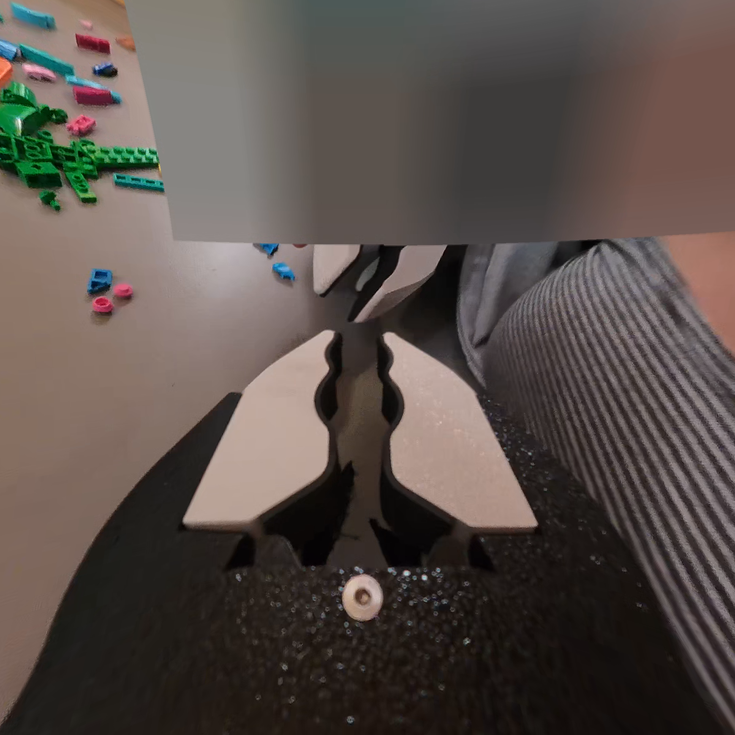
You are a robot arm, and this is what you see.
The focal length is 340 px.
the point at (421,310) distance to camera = 27cm
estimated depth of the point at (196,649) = 4cm
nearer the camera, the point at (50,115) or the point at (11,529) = the point at (11,529)
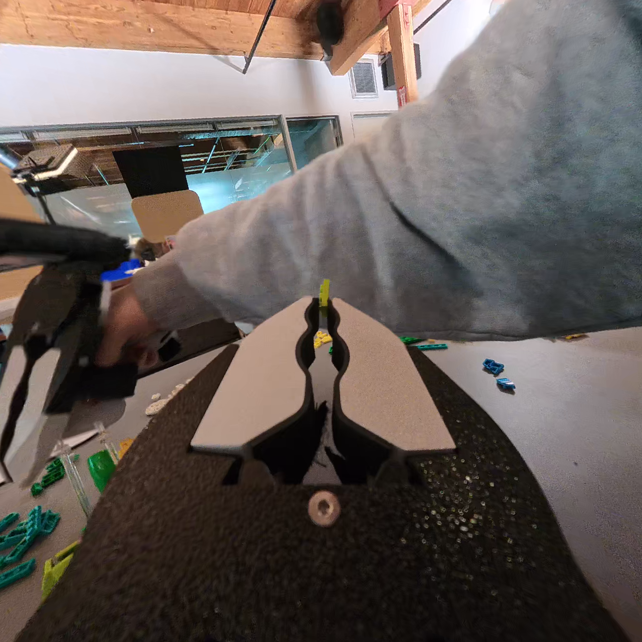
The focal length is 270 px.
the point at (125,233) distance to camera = 350cm
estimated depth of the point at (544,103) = 10cm
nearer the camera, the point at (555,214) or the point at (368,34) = the point at (555,214)
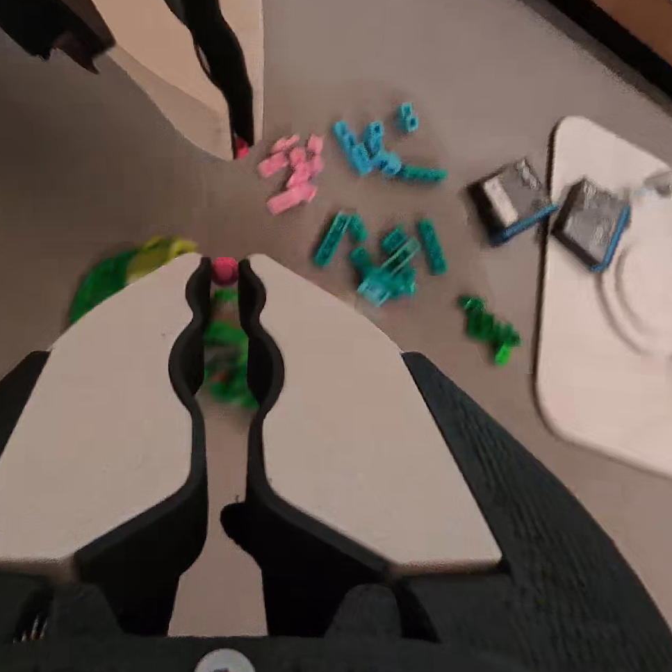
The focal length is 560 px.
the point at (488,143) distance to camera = 38cm
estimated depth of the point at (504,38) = 41cm
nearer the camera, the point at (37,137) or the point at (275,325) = the point at (275,325)
